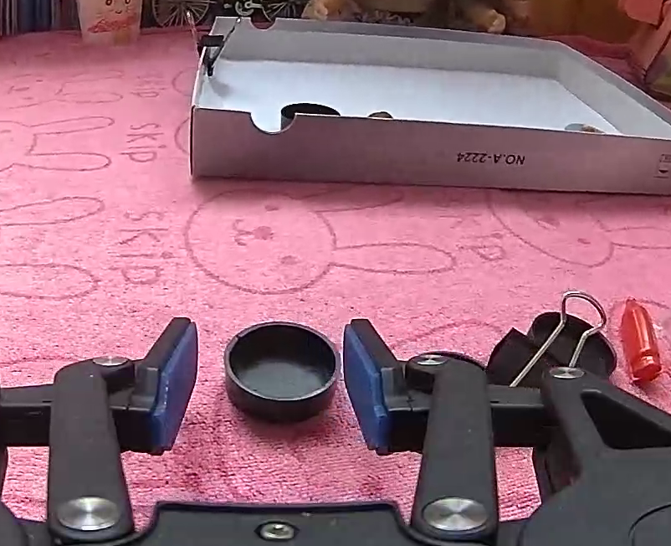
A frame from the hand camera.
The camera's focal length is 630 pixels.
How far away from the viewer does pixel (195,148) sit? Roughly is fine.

28 cm

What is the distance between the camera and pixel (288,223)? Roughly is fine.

27 cm

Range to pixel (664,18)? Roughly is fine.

51 cm

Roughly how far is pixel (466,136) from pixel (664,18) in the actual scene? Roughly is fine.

38 cm

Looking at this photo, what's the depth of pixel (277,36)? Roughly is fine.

47 cm

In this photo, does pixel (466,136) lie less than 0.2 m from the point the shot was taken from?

no

